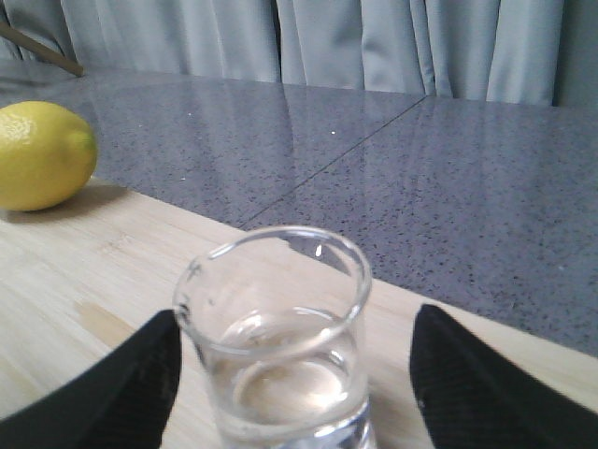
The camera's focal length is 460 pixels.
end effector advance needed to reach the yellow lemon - 16.2 centimeters.
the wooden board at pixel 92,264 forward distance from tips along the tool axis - 11.5 centimeters.
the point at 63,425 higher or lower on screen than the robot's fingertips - Lower.
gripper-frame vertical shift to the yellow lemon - 1.3 centimeters up.
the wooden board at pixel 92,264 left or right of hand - Left.
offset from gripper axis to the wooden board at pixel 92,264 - 10.7 centimeters left, then 3.6 centimeters down.
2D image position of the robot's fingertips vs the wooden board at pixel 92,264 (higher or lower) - Lower.
